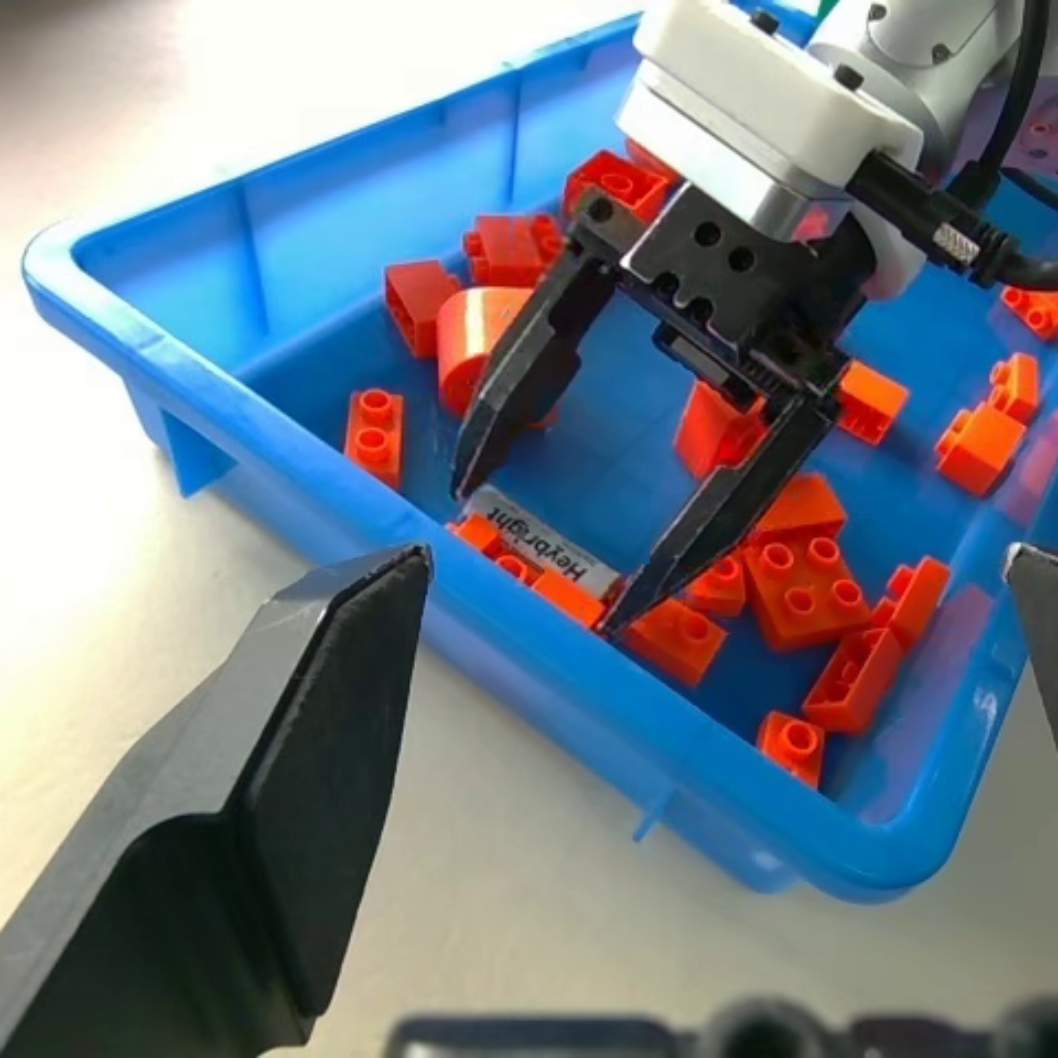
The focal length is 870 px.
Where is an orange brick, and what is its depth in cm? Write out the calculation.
Position in the image: (981, 441)
Opposite edges: (950, 428), (1007, 466)
Size in the image = sqrt((1007 - 950)**2 + (466 - 428)**2) = 69 px
Real size ~ 2.2 cm
Distance = focal length * real size / size in the image = 870 * 2.2 / 69 = 27.7 cm
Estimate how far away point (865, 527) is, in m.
0.265
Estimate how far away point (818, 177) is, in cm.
15.7
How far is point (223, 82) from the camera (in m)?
0.327
